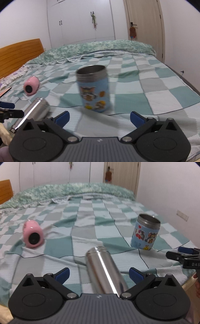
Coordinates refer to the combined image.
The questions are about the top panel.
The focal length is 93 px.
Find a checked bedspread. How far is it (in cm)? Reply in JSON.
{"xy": [156, 87], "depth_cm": 29.9}
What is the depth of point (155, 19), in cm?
138.0
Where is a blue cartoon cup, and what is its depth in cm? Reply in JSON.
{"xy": [94, 89], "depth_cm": 20.6}
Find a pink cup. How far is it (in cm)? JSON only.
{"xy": [31, 87], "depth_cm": 38.0}
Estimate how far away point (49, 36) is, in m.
1.983
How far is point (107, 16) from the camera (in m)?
1.584
